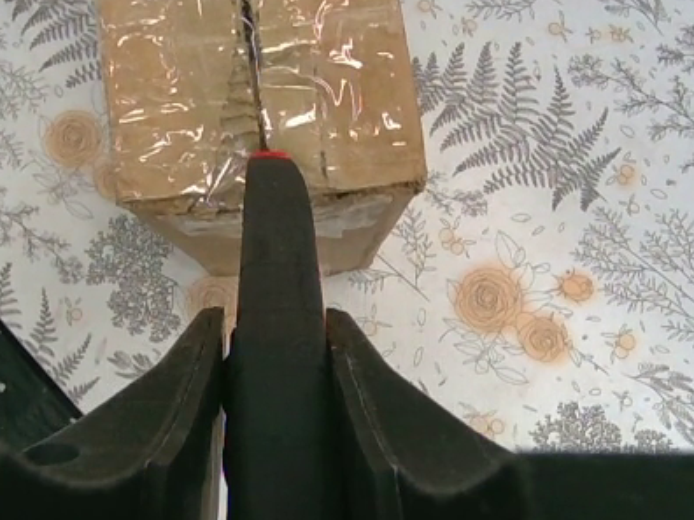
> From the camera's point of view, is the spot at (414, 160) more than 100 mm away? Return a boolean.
True
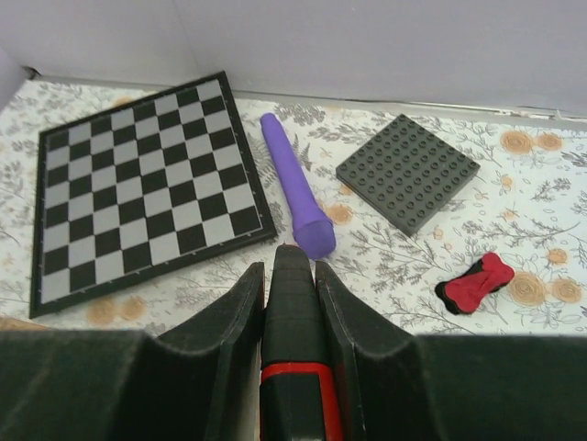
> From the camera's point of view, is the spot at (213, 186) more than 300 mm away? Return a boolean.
True
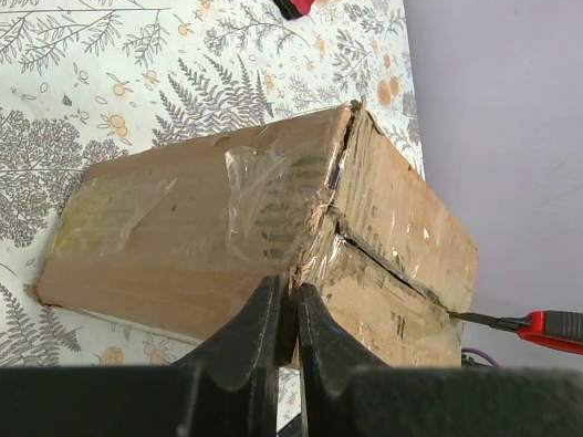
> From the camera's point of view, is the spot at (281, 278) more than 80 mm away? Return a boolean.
True
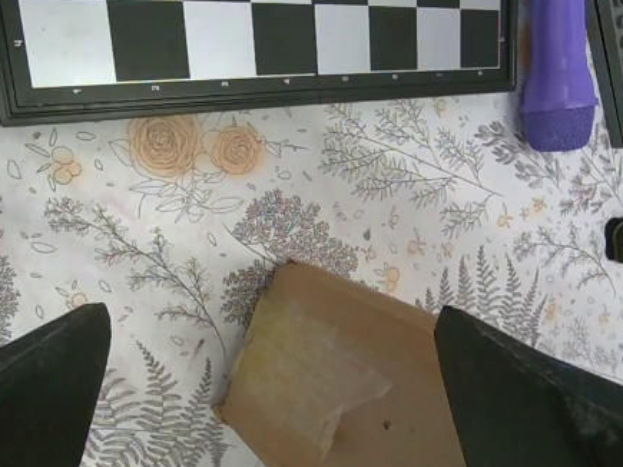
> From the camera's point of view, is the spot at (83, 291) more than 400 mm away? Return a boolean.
False
